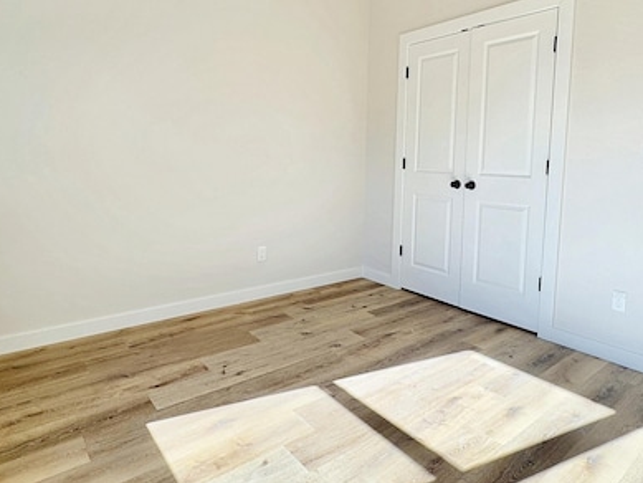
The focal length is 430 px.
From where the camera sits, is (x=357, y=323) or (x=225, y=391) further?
(x=357, y=323)

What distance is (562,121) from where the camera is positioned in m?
2.41

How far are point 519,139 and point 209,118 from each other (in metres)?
2.12

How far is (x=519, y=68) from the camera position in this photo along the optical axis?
8.50ft

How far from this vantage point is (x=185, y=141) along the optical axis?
3.00m

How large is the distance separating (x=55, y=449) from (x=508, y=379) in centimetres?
202

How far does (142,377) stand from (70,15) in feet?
6.72

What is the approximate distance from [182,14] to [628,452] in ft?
10.9

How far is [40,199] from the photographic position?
2.62 metres

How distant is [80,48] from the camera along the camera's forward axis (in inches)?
101

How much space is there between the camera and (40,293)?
2.73m

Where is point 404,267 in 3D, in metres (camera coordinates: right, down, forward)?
(0.73, 0.20, 3.72)

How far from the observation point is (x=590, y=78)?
2262mm

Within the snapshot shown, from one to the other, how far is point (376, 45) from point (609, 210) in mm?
2365

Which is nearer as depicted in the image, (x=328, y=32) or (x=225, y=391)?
(x=225, y=391)

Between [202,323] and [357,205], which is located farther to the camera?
[357,205]

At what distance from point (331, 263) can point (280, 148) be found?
114 cm

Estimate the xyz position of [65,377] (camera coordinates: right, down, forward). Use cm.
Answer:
(-127, 67, 240)

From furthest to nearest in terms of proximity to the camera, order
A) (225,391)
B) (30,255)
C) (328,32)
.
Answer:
(328,32)
(30,255)
(225,391)

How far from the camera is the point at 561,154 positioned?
2452mm

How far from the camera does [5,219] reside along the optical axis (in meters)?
2.56

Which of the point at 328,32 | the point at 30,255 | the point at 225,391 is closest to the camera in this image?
the point at 225,391

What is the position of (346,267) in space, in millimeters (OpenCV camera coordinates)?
(252, 214, 4036)
